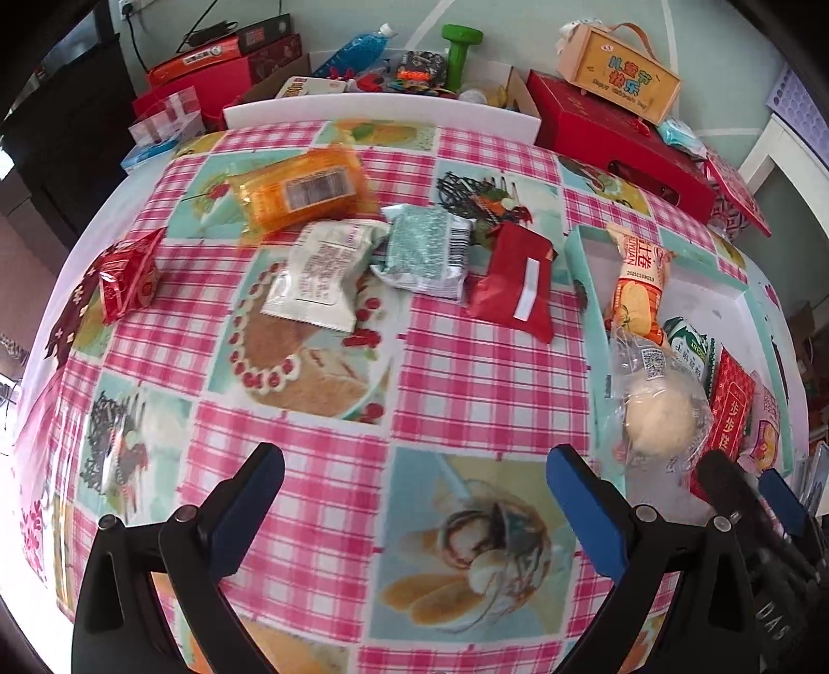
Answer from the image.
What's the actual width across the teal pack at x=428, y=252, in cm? Approximately 5.1cm.
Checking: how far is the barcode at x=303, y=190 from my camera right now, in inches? Approximately 7.5in.
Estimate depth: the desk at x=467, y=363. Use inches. Approximately 7.5in.
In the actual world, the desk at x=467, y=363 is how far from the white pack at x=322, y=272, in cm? Approximately 10.5cm.
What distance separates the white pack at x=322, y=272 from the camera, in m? Approximately 0.185m.
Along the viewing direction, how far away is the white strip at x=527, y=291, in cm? Approximately 18.4cm.
